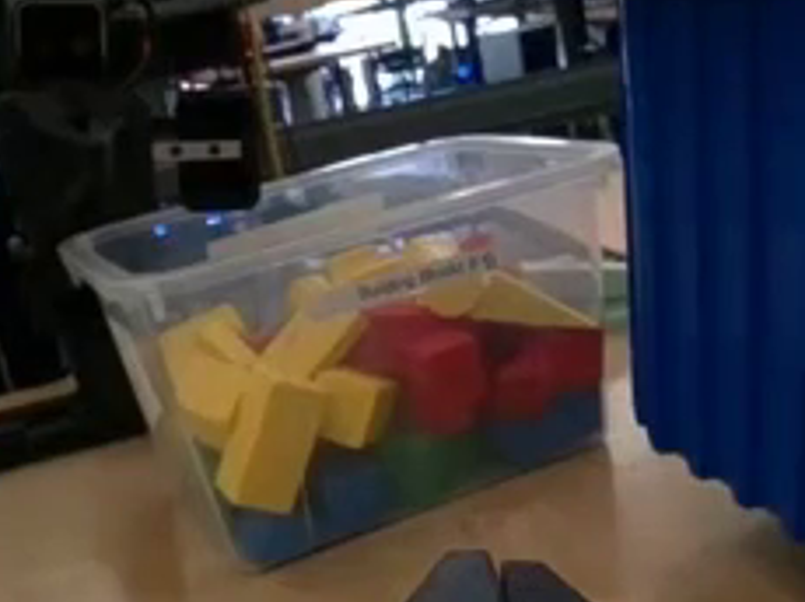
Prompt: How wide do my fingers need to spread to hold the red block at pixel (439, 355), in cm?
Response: approximately 4cm

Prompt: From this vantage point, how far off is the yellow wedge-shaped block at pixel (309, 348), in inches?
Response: approximately 21in

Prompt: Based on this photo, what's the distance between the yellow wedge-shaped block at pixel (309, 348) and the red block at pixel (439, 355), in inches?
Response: approximately 3in

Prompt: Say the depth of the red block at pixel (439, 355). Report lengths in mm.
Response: approximately 560mm

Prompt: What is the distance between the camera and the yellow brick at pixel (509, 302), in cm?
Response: approximately 57cm

